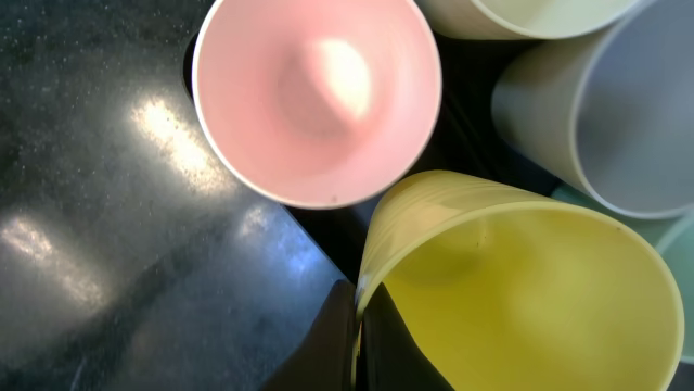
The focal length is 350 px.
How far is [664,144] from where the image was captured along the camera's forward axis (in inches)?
5.81

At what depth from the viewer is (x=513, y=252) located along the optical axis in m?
0.142

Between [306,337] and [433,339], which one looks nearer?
[306,337]

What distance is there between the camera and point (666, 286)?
0.272ft

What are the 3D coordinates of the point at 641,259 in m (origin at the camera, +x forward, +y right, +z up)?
(0.085, 0.074, -0.015)

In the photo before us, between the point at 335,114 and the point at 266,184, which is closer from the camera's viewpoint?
the point at 266,184

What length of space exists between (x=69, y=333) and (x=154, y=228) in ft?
0.291

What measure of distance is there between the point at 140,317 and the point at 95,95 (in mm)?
133

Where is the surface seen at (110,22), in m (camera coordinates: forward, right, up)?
(0.178, -0.117, 0.089)

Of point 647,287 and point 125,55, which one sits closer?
point 647,287

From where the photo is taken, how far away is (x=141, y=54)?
18.2cm

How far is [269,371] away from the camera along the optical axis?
23.4cm

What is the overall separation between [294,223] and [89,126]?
0.123 m

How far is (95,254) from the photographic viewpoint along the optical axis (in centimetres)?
20.4

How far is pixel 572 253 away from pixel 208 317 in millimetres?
199

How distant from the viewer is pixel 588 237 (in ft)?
0.328

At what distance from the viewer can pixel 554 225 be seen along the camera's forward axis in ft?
0.376

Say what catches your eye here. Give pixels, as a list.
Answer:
- pink cup (315, 98)
